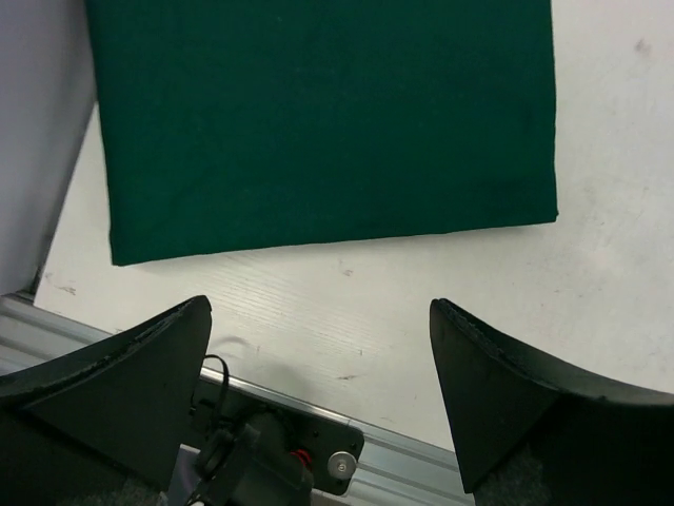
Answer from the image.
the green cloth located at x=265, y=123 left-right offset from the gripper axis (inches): 2.1 left
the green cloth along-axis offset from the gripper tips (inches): 8.2
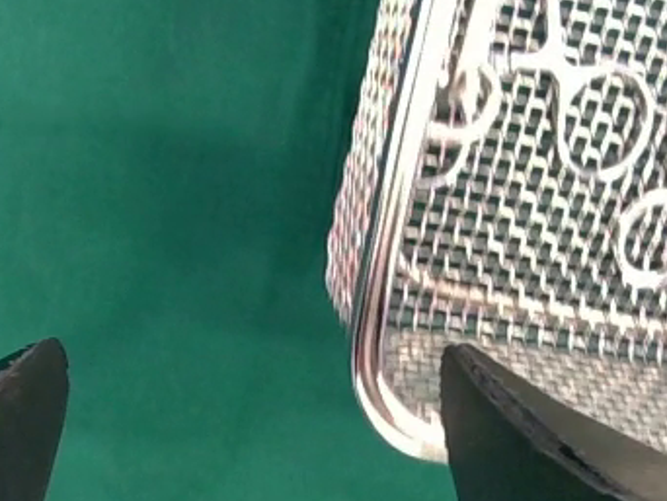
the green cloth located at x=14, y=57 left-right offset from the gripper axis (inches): 2.5 left
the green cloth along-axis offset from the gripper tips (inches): 3.3
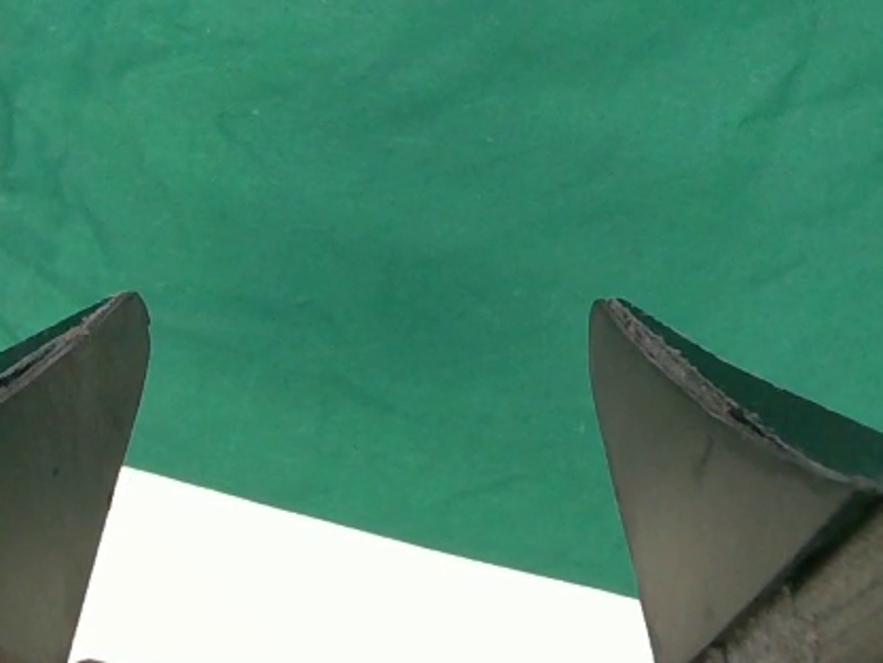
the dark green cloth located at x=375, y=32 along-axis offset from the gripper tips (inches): 7.2
